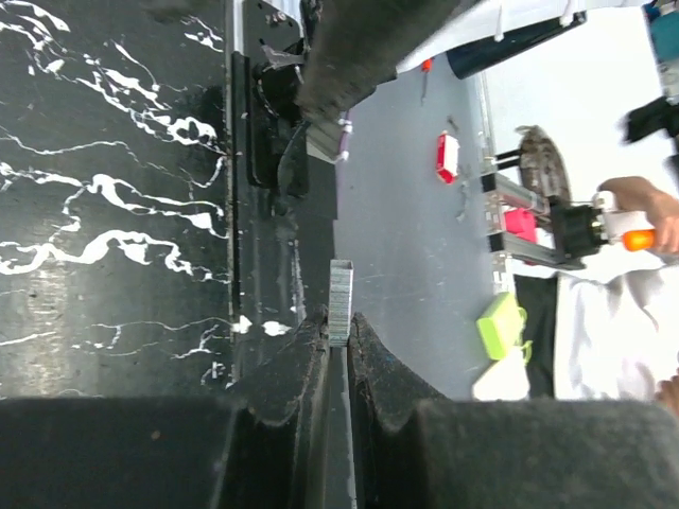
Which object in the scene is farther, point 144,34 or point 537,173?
point 537,173

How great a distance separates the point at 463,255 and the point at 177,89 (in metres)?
0.479

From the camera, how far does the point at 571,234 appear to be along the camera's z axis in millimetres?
1039

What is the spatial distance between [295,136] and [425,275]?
0.263 m

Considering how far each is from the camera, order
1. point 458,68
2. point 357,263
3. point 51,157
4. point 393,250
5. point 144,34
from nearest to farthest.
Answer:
point 51,157, point 144,34, point 357,263, point 393,250, point 458,68

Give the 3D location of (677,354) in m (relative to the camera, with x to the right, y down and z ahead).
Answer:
(0.762, 0.226, 1.011)

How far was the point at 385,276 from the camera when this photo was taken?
1.789 ft

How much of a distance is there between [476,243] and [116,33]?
580mm

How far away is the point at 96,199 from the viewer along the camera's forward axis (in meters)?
0.317

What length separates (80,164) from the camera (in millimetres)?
313

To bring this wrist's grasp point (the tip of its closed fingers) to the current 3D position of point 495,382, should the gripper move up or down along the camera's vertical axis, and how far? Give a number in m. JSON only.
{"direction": "down", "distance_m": 0.177}

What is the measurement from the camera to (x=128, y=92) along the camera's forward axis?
0.349 meters

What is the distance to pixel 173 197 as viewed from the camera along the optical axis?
0.361 meters

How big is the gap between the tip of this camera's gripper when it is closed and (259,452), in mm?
105

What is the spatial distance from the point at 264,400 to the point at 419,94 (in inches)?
26.93

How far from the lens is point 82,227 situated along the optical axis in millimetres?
307

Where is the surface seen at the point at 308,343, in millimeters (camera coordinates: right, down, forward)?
(-7, 21, 107)

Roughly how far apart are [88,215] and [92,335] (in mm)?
81

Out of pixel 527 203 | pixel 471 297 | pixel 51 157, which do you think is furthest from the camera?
pixel 527 203

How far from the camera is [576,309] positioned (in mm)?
1094

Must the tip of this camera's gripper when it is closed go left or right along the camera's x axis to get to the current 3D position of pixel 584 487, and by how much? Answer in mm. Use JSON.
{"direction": "right", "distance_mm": 16}

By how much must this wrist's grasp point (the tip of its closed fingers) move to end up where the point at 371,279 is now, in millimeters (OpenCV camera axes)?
(38, 9, 376)

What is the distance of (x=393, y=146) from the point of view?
61.0 cm

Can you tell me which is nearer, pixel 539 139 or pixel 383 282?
pixel 383 282

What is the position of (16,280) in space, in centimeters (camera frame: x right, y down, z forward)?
(-19.3, 1.6, 27.4)

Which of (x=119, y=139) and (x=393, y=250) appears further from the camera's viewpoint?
(x=393, y=250)

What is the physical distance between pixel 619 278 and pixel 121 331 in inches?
49.40
